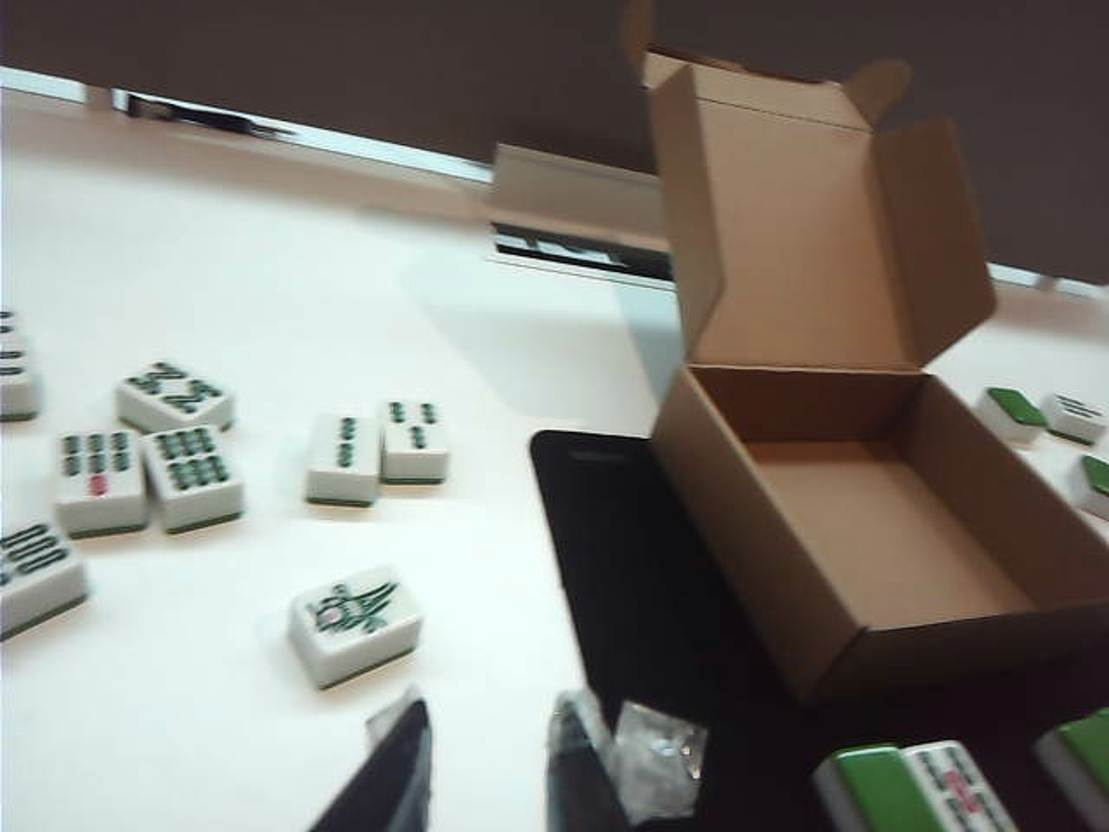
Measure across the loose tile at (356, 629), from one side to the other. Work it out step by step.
Real size ≈ 3.8 cm
Edge pixels: (336, 580), (373, 668)
Size in the image = sqrt((373 - 336)^2 + (668 - 580)^2) = 95 px
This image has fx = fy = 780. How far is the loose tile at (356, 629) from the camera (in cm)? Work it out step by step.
Depth = focal length * real size / size in the image = 780 * 3.8 / 95 = 31.2 cm
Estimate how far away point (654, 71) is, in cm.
50.9
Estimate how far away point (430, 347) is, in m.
0.506
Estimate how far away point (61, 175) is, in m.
0.547
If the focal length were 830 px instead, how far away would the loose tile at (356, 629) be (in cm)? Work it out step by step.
Depth = focal length * real size / size in the image = 830 * 3.8 / 95 = 33.2 cm
